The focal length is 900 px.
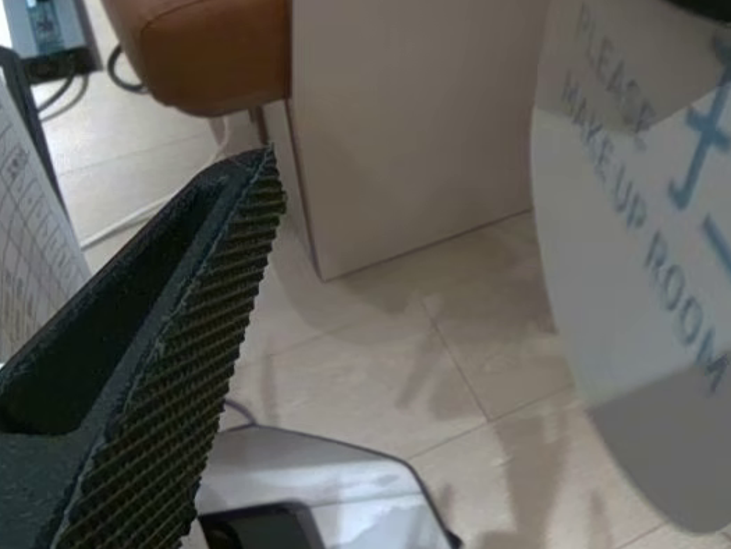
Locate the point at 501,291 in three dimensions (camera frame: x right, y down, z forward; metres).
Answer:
(0.177, 0.022, 1.153)

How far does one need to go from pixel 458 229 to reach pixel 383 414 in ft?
0.98

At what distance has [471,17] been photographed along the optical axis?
985 millimetres

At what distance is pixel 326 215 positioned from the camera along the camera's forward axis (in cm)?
109.5

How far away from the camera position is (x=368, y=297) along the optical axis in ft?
3.80

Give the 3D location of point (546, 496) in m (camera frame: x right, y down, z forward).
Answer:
(0.198, 0.243, 0.973)

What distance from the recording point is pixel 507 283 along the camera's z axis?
1.16 metres

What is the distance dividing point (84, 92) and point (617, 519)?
38.39 inches

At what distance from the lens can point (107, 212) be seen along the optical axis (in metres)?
1.27

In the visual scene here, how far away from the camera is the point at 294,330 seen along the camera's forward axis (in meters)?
1.14

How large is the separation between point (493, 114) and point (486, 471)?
43.2 cm

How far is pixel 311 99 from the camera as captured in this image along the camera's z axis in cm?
97.4

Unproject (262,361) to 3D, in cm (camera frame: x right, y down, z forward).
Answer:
(-11.6, 10.1, 110.9)

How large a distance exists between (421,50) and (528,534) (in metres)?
0.54

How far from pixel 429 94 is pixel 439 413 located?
14.57 inches

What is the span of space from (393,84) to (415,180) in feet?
0.52

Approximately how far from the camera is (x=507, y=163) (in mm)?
1177

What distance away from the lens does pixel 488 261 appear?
46.66 inches
